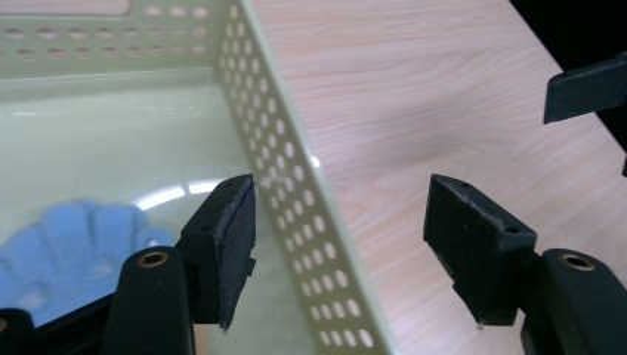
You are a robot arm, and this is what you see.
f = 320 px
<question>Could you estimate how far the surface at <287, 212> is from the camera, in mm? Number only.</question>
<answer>203</answer>
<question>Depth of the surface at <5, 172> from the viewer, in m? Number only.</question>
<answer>0.189</answer>
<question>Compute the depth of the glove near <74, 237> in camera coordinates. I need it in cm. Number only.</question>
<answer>17.4</answer>
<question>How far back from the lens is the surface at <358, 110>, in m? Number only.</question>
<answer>0.310</answer>
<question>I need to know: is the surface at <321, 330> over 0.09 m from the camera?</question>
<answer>yes</answer>
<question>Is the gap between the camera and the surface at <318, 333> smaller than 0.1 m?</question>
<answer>no</answer>
